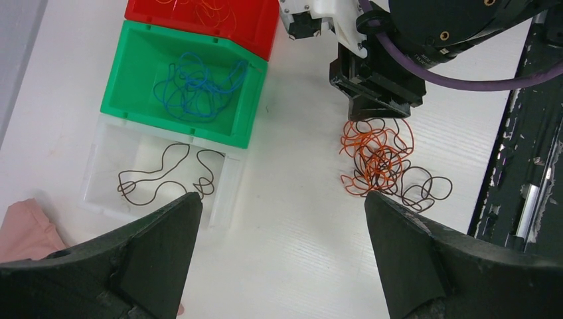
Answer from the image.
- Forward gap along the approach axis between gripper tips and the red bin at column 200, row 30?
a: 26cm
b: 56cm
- a
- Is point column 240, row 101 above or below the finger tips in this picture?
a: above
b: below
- a
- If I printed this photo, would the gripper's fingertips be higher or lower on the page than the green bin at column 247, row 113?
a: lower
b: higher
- a
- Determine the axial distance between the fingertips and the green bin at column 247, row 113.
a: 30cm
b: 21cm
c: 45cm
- b
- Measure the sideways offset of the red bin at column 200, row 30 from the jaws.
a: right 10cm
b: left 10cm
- b
